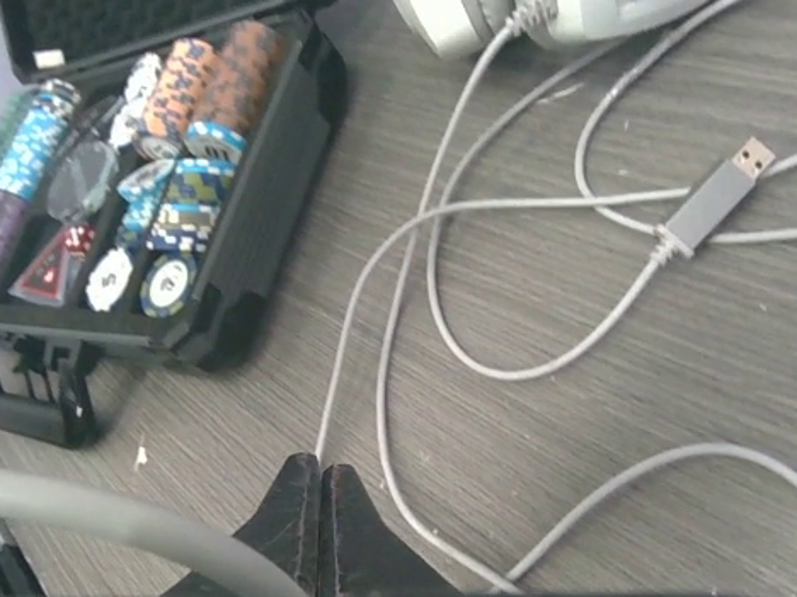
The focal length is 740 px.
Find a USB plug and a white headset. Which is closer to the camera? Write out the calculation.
USB plug: at (733, 181), depth ≈ 26.9 cm
White headset: at (457, 5), depth ≈ 31.1 cm
Comparison: 26.9 < 31.1
Answer: USB plug
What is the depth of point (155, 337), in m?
0.372
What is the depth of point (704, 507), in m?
0.248
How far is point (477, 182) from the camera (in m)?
0.357
